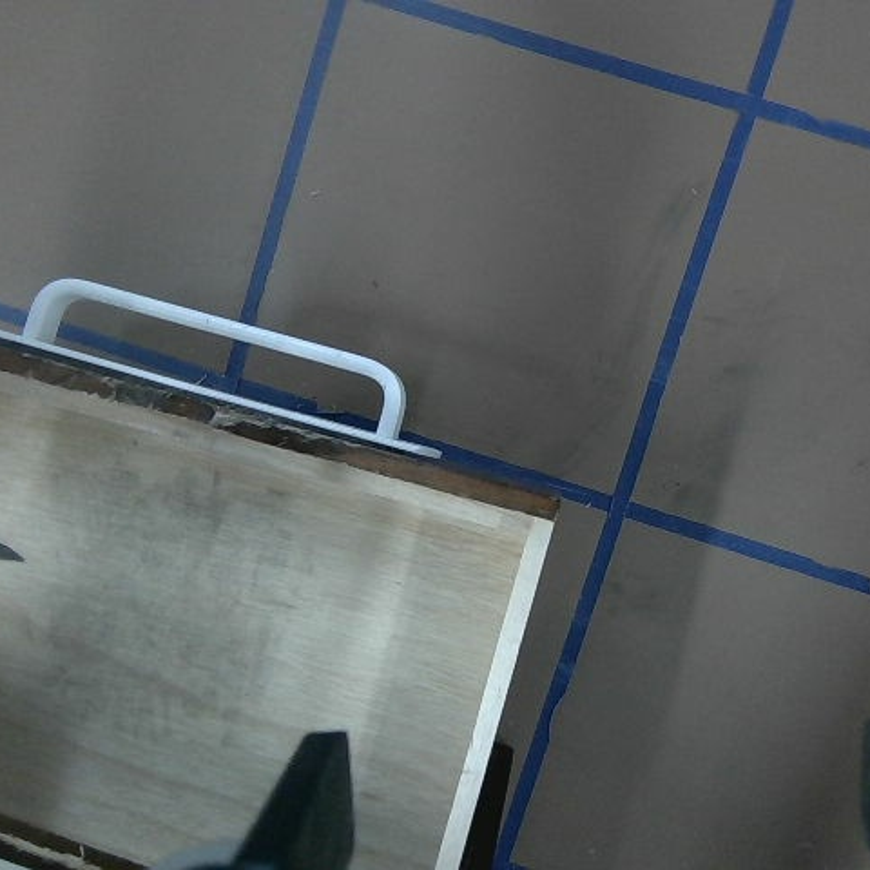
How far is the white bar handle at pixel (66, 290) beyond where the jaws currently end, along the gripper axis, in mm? Approximately 217mm.
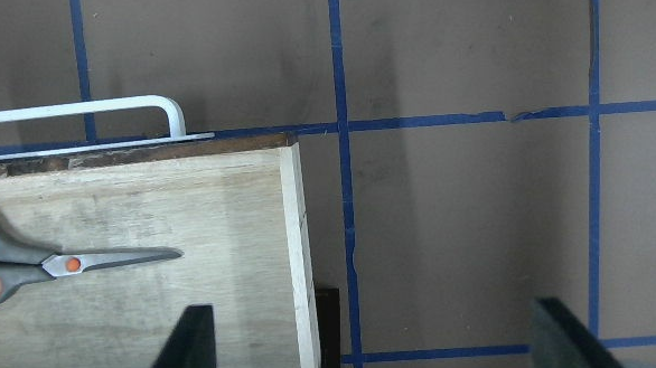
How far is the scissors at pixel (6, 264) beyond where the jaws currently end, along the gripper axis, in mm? Approximately 236mm.
